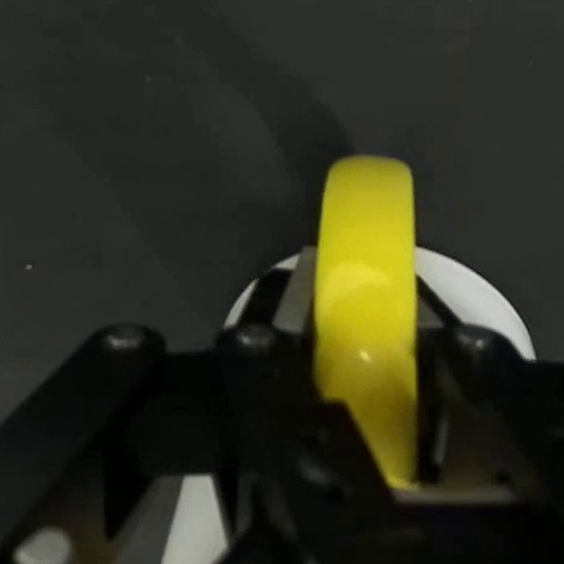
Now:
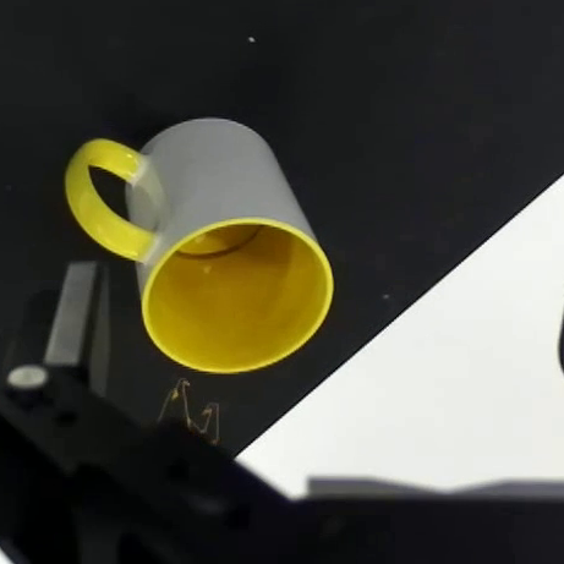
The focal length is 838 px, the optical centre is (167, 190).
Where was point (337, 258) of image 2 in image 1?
out of view
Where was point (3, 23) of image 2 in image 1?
out of view
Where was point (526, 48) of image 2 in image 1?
out of view
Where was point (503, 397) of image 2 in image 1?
out of view
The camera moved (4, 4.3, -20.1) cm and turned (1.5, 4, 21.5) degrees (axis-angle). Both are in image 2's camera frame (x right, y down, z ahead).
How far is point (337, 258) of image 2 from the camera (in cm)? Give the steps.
In image 1: out of view, so can't triangulate
Depth ≈ 47.4 cm
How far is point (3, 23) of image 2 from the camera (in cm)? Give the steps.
In image 1: out of view, so can't triangulate
Depth ≈ 38.1 cm
